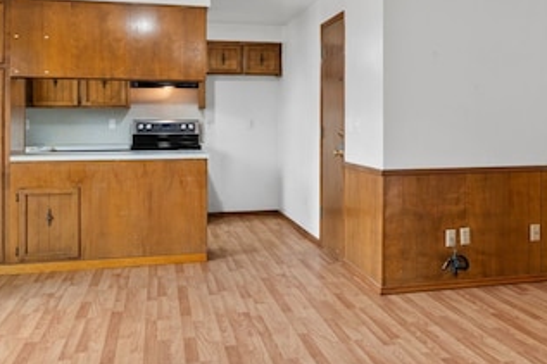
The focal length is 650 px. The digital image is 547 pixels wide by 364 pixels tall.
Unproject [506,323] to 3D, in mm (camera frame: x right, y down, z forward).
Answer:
(1404, 856, 3813)

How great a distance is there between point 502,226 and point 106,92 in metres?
3.94

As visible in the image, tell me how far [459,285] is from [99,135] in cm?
410

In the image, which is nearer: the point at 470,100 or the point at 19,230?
the point at 470,100

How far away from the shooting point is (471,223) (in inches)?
183

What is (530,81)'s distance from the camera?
4.66 m

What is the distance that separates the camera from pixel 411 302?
4.37 metres

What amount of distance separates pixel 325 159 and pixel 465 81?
1.91 meters

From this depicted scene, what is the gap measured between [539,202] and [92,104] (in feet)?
13.8

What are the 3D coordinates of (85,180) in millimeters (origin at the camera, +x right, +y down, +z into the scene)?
(-1527, -30, 5687)

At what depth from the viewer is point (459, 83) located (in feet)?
15.0

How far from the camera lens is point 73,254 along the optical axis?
5734mm

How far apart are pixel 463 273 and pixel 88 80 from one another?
12.3ft

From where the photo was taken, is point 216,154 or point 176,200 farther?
point 216,154

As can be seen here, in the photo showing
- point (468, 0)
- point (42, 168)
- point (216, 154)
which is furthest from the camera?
point (216, 154)

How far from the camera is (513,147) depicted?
4.67 m

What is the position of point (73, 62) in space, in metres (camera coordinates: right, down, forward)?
(-1.65, -1.01, 5.68)

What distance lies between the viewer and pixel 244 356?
3.50m

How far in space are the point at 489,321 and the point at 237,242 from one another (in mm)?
3284

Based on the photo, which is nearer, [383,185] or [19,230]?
[383,185]

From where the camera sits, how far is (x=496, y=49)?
460 cm

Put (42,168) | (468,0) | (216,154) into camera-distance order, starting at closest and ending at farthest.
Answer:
(468,0), (42,168), (216,154)

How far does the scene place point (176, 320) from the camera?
4.19 meters
